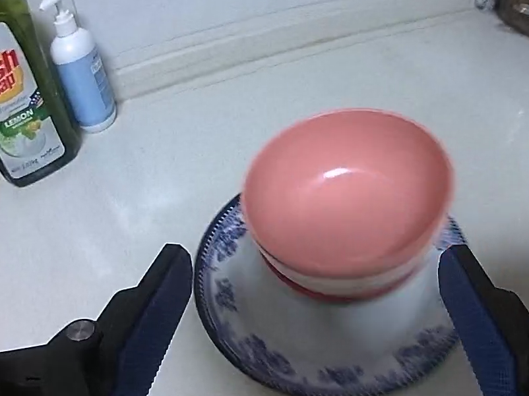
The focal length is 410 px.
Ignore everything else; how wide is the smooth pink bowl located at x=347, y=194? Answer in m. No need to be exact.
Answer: roughly 0.13 meters
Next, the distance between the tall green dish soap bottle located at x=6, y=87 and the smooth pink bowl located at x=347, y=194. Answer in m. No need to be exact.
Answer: roughly 0.35 meters
